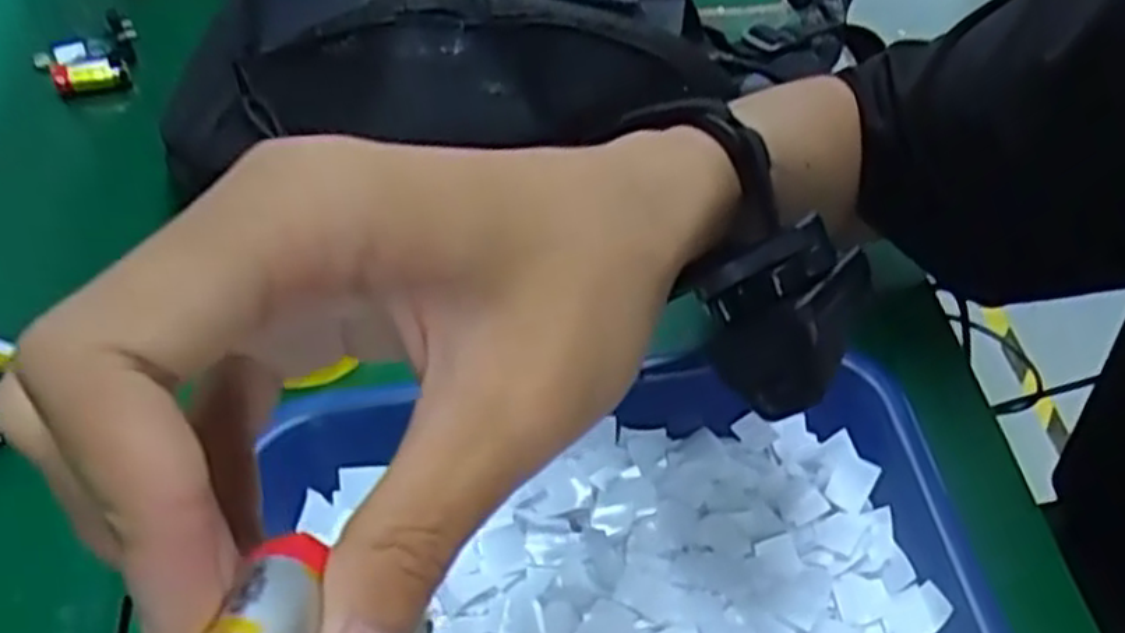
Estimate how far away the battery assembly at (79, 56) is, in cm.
51.5
